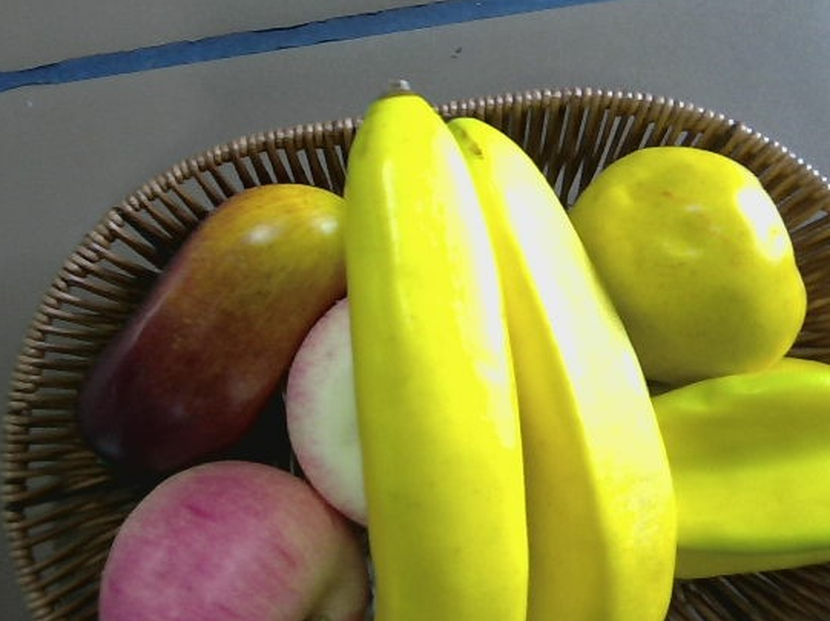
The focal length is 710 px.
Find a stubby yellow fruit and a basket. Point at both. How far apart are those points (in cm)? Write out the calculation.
Stubby yellow fruit: at (685, 258), depth ~ 19.8 cm
Basket: at (65, 359), depth ~ 26.3 cm
Difference across the image ~ 20.1 cm
Depth difference = 26.3 - 19.8 = 6.5 cm
Straight-line distance = sqrt(difference across the image**2 + depth difference**2) = sqrt(20.1**2 + 6.5**2) = 21.1 cm
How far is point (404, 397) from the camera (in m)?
0.170
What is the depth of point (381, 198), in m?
0.184
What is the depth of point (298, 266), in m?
0.229
